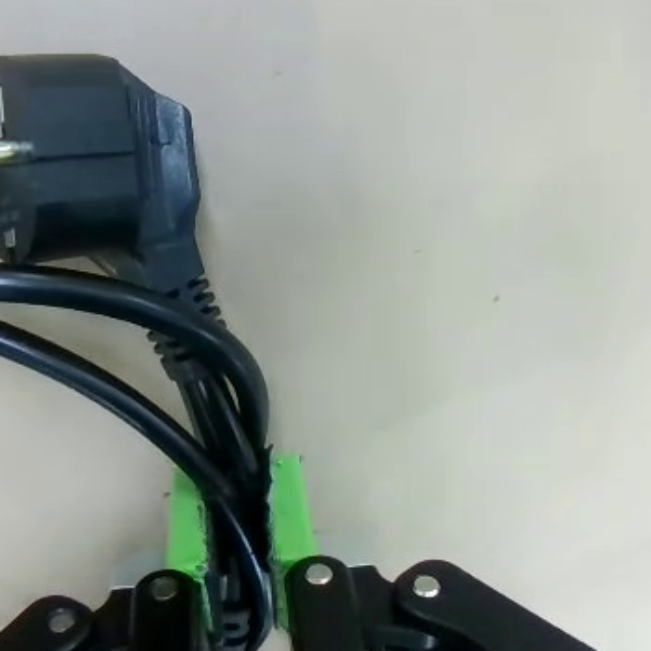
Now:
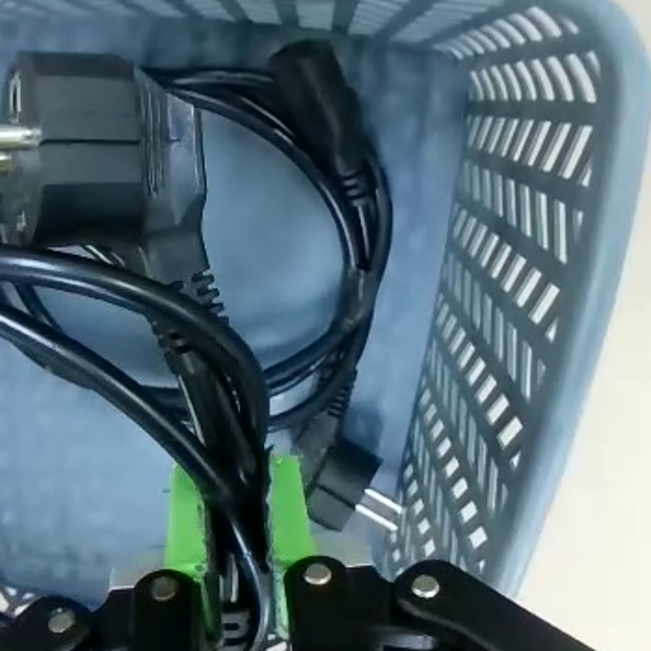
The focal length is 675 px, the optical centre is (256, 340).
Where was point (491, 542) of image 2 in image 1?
out of view
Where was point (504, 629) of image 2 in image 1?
on the gripper
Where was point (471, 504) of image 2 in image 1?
out of view
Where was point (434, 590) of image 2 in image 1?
on the gripper
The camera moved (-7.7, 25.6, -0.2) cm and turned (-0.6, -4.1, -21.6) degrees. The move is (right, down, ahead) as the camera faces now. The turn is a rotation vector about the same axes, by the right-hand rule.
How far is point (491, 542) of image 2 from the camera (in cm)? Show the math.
Match in image 1: out of view, so can't triangulate
Depth ≈ 16.7 cm
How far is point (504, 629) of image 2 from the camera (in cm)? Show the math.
Match in image 1: it moves with the camera, so can't triangulate
Depth ≈ 9.1 cm
